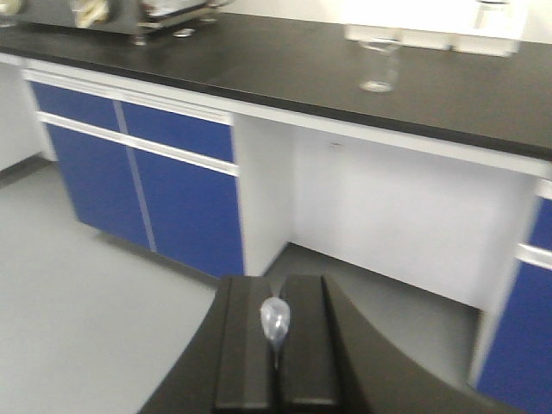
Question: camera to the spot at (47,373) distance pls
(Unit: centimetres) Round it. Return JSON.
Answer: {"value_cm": 118}

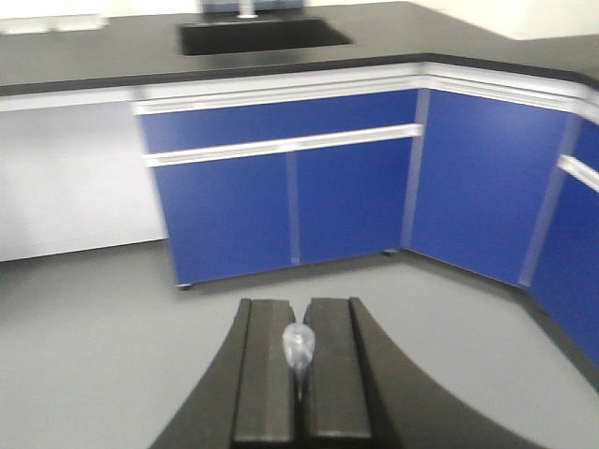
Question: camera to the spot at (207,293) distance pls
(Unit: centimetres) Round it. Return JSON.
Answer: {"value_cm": 152}

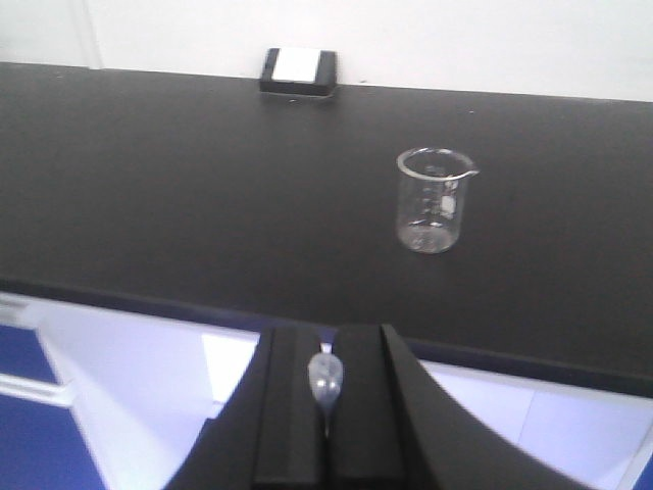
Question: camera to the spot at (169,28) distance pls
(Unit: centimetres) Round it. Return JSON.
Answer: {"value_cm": 110}

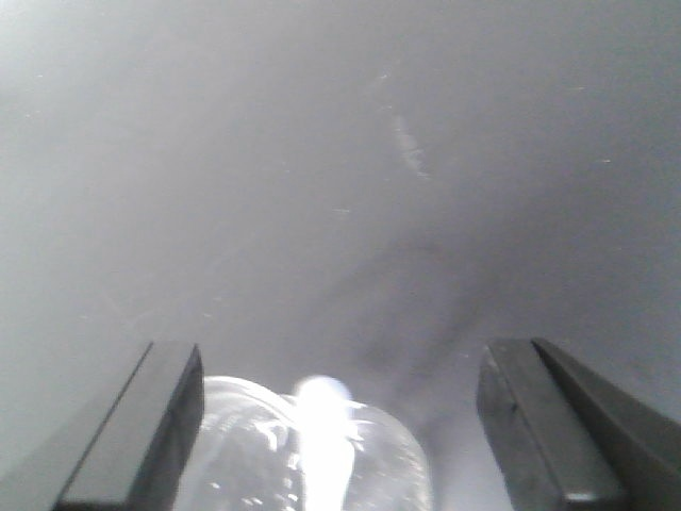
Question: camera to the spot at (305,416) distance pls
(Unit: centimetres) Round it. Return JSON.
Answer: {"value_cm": 22}

